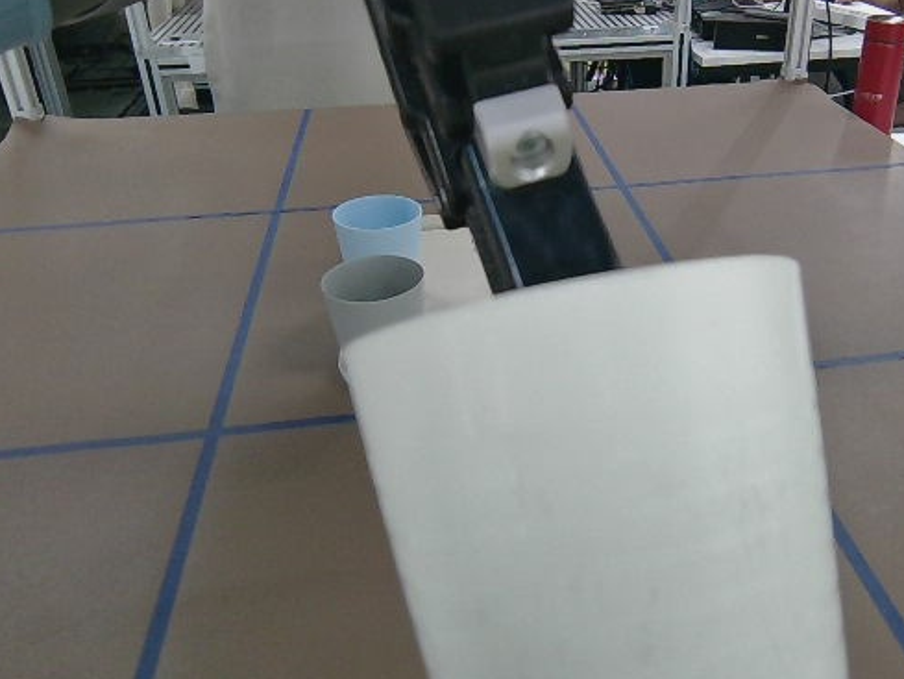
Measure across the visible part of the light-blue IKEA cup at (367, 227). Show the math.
True span: about 7.1 cm
Edge pixels: (335, 227), (420, 227)
Span in the image = 420 - 335 = 85 px
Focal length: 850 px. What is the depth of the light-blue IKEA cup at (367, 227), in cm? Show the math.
Depth = focal length * true span / span in the image = 850 * 7.1 / 85 = 71.0 cm
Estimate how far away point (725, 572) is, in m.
0.122
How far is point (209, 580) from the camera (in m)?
0.498
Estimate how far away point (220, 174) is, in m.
1.076
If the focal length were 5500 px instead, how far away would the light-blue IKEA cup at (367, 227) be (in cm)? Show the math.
Depth = focal length * true span / span in the image = 5500 * 7.1 / 85 = 459.4 cm
